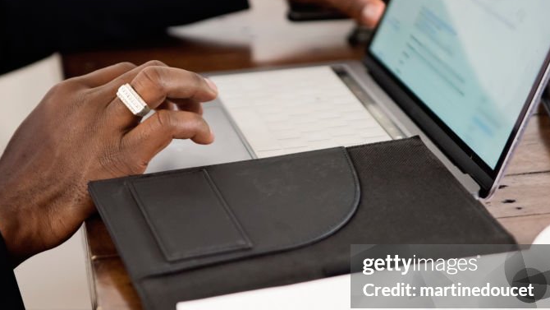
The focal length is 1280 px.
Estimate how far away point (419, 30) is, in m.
0.888
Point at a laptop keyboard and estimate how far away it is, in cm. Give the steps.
Location: (297, 110)
Endpoints: (220, 95), (389, 136)
Size in pixels = sqrt((389 - 220)^2 + (136 - 95)^2) = 174 px
Physical size ≈ 12.0 cm
Distance from the camera = focal length * physical size / size in pixels = 1280 * 12.0 / 174 = 88.3 cm
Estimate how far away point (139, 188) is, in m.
0.727
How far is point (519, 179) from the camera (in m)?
0.806
